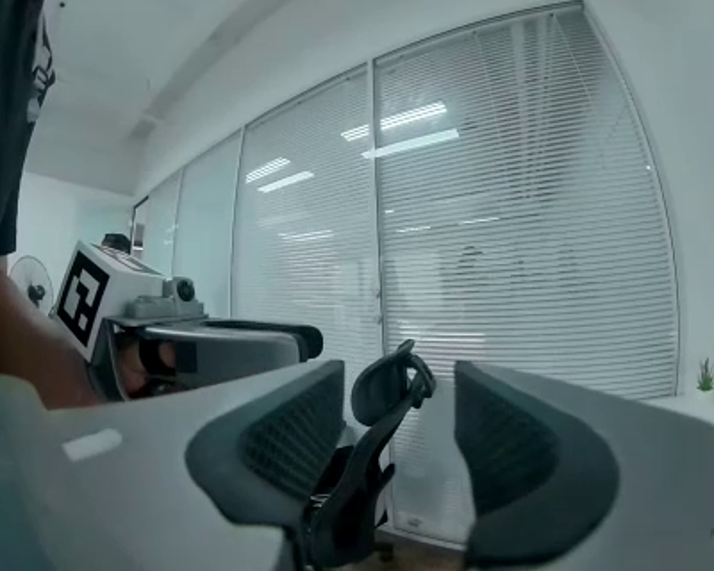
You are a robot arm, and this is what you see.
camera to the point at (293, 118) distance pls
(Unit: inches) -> 54.5 in
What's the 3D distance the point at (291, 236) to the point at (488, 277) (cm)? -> 95.8 cm
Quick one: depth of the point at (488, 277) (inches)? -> 34.7 in
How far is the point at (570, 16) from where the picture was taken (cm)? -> 56.5 cm
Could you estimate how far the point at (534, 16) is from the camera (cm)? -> 64.9 cm
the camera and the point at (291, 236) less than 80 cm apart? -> Nope
